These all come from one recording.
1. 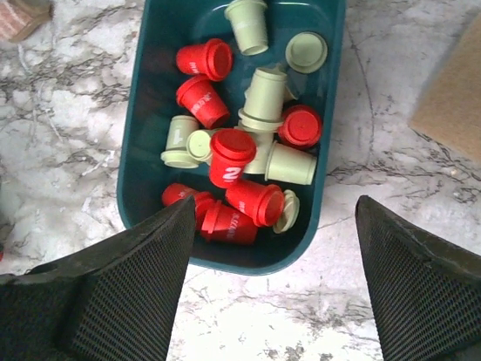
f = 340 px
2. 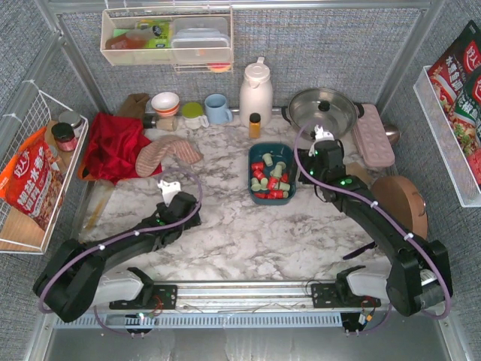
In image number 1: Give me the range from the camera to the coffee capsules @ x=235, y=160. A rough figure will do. Roughly 25 cm.
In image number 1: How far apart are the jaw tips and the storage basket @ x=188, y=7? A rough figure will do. Roughly 24 cm.
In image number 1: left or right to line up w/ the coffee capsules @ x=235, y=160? Left.
